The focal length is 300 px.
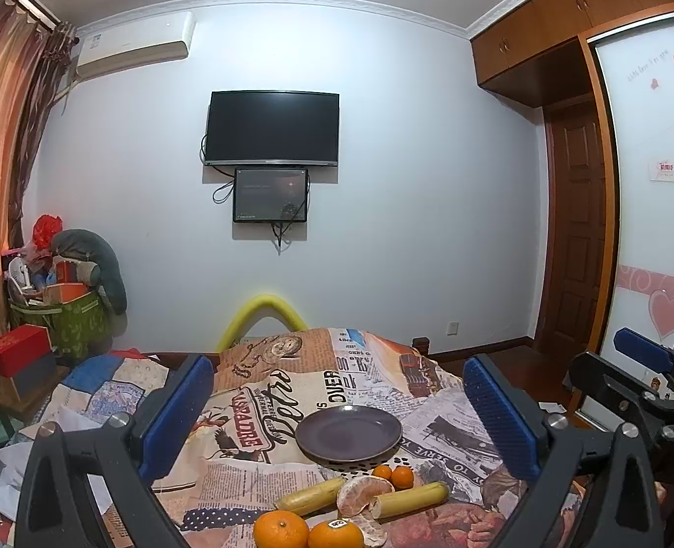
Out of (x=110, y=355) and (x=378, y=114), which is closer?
(x=110, y=355)

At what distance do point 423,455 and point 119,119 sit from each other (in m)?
2.11

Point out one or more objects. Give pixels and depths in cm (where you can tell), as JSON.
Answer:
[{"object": "dark television", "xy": [272, 129], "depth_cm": 145.3}, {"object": "empty purple plate", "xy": [349, 433], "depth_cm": 51.2}, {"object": "bed", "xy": [436, 395], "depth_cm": 64.6}, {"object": "fruits", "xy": [337, 541]}]

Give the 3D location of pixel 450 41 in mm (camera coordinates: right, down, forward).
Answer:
(842, -1734, 1631)

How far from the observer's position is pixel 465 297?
1983 mm

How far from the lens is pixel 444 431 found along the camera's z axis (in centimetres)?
50.6

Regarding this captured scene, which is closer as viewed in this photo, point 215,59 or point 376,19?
point 215,59

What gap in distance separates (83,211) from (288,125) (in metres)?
1.37

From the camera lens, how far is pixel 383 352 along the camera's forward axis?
88.3 cm

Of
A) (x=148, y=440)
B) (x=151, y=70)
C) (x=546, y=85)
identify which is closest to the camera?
(x=148, y=440)

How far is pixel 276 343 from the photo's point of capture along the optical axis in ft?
2.92

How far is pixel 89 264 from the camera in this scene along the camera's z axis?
4.053 ft

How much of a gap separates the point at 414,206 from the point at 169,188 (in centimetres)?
146.0

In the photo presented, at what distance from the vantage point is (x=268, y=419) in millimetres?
546

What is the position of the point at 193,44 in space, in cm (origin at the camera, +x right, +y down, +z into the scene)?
(-89.5, -141.9, 130.0)

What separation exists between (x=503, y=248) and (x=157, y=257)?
2.32 m

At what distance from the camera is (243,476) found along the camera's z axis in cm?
37.1

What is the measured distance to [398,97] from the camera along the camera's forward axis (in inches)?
64.55
